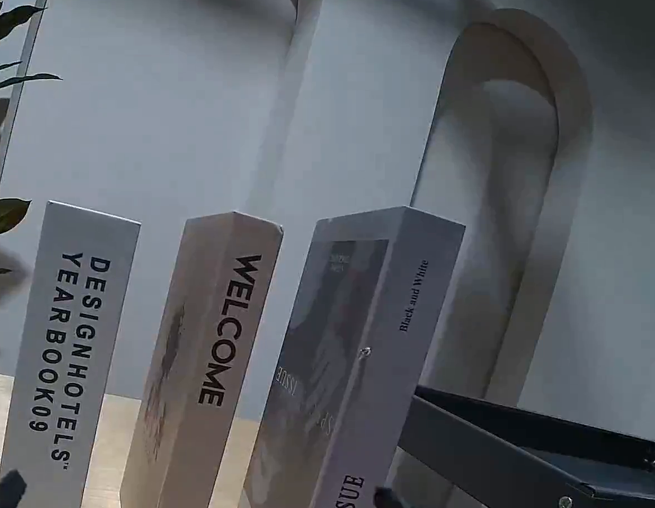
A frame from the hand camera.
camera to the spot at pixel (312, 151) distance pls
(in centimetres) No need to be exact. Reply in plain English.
Along the camera's viewing axis, the spot at pixel (312, 151) is 178 centimetres out.
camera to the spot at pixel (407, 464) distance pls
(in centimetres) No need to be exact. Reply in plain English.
Along the camera's viewing axis, the spot at pixel (407, 464) is 225 centimetres out.
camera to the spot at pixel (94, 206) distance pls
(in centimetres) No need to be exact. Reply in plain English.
Along the camera's viewing axis, the spot at pixel (94, 206) is 165 centimetres out.
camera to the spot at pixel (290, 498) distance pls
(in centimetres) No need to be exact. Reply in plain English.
Along the camera's viewing axis, the spot at pixel (290, 498) is 34 centimetres out.
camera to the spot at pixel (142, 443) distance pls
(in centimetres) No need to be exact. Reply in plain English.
Along the camera's viewing axis, the spot at pixel (142, 443) is 37 centimetres out.
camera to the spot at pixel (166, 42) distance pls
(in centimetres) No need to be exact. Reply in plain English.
Along the camera's viewing axis, the spot at pixel (166, 42) is 174 centimetres out.
